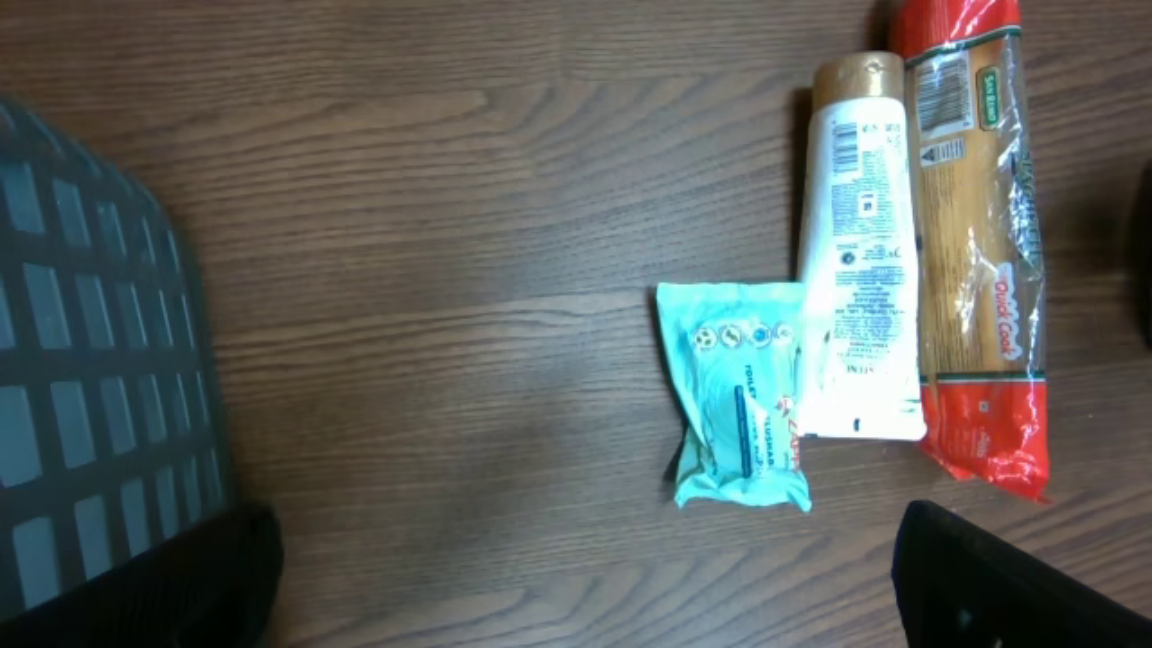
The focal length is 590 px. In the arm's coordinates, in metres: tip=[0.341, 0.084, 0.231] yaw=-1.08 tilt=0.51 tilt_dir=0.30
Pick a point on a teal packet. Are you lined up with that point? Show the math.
Teal packet: at (729, 323)
Where the gripper would land: (529, 403)
Offset right in the picture ~ 0.109 m
Offset up in the picture ~ 0.047 m
Picture right, in the arm's axes = (cos(yaw), sin(yaw)) = (cos(-1.08), sin(-1.08)) = (0.471, -0.882)
Picture up, in the arm's axes = (-sin(yaw), cos(yaw)) = (0.882, 0.471)
Move = offset right * picture right + offset up * picture up = 0.109 * (0.471, -0.882) + 0.047 * (0.882, 0.471) = (0.093, -0.074) m
Goal = tip + move = (0.341, 0.084) + (0.093, -0.074) = (0.434, 0.010) m
Length of the move = sqrt(0.093**2 + (-0.074)**2) = 0.119 m
Lined up (within 0.02 m)? 0.119 >= 0.02, so no
